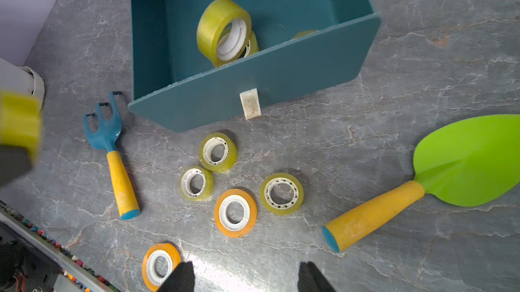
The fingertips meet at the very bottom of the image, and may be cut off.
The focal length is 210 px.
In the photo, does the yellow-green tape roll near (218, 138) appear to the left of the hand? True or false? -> true
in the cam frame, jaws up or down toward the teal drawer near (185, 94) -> up
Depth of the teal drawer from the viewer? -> 0.156 m
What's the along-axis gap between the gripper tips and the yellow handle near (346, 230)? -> 0.080 m
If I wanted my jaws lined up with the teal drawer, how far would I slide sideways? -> left: 0.045 m
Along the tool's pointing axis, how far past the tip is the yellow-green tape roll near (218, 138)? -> 0.192 m
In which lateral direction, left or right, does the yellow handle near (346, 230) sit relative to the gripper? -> right
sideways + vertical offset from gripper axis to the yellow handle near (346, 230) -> right: 0.092 m / down: 0.051 m
